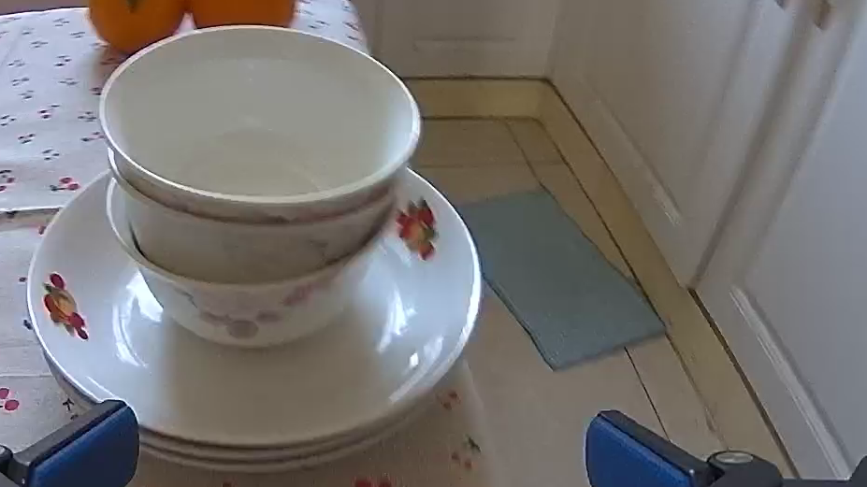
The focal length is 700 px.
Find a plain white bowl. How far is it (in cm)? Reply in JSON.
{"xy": [281, 125], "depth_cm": 26.2}
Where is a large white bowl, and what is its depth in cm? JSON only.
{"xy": [203, 248], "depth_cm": 21.4}
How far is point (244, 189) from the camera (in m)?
0.26
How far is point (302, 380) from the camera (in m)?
0.26
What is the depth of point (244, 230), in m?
0.21
